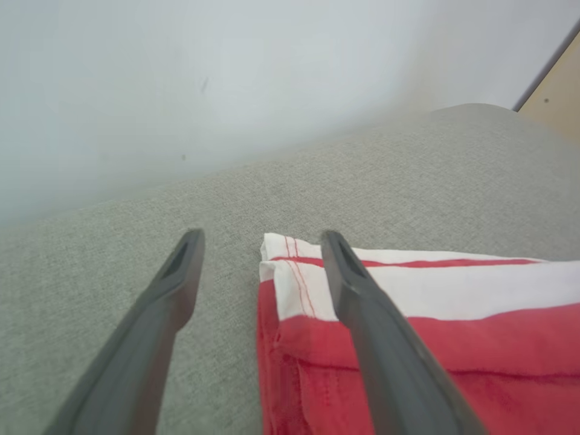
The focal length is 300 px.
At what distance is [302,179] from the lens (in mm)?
252

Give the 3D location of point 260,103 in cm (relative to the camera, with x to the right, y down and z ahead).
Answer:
(-4.0, -15.3, 39.5)

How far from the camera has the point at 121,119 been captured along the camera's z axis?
286 millimetres

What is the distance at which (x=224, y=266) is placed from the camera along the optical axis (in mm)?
159

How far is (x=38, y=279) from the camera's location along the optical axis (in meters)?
0.123

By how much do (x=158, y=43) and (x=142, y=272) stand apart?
0.239 m

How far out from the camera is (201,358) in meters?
0.118

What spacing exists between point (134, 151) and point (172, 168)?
0.183 ft

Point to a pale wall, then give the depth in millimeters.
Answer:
(46, 90), 228 millimeters

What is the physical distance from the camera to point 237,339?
130mm

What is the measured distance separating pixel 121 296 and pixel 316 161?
0.667ft

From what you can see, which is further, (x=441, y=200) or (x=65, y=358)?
(x=441, y=200)

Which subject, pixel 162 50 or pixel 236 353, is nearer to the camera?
pixel 236 353

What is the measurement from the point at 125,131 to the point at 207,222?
0.193 metres

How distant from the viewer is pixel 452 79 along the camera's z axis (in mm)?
686

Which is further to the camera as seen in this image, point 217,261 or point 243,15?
point 243,15

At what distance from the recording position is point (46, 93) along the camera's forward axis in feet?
0.752

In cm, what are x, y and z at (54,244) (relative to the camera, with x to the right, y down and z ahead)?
(-13.0, 1.5, 14.3)
